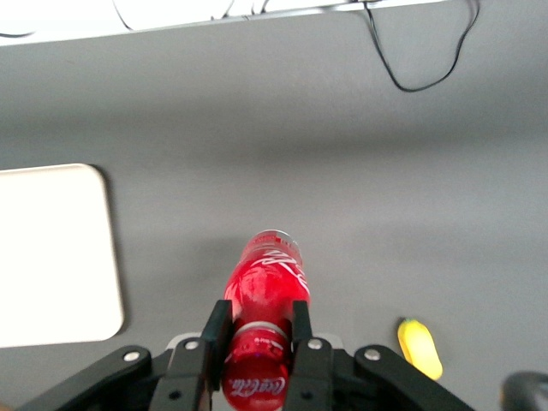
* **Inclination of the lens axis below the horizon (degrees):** 84
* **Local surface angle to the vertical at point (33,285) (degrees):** 90
